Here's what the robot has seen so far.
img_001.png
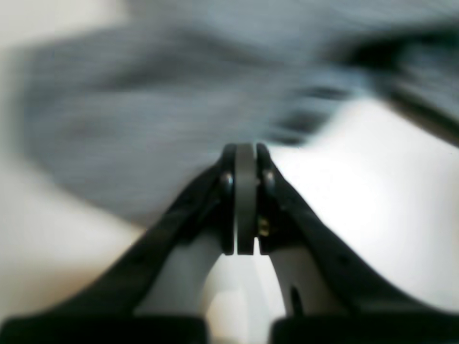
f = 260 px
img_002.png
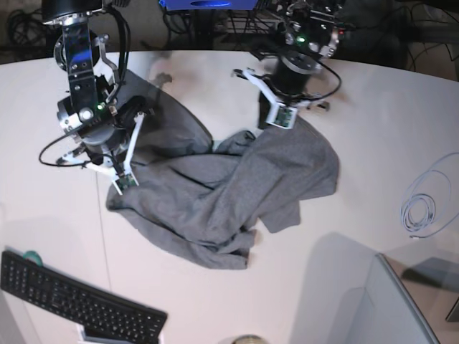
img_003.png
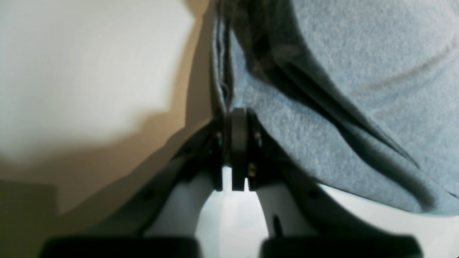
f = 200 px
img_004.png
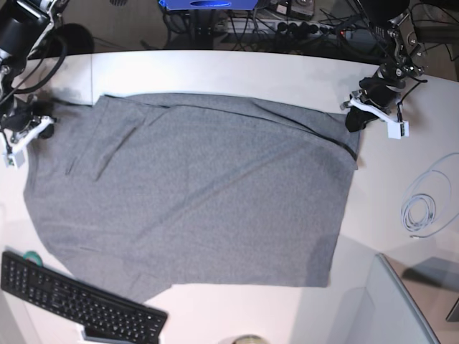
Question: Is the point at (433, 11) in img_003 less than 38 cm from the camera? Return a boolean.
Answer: True

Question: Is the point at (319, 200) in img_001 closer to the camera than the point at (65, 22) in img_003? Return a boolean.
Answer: False

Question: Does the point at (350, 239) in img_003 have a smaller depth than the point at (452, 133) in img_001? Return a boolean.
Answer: True

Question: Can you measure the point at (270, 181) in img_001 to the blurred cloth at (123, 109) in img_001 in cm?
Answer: 14

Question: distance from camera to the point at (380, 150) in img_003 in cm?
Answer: 18

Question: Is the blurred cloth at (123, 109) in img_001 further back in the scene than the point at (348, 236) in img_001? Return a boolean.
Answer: True

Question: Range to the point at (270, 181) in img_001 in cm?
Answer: 9

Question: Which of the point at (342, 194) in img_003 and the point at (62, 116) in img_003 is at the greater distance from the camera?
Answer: point at (342, 194) in img_003

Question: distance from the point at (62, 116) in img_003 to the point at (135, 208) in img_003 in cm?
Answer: 9

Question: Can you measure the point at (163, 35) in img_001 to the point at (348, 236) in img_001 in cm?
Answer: 19

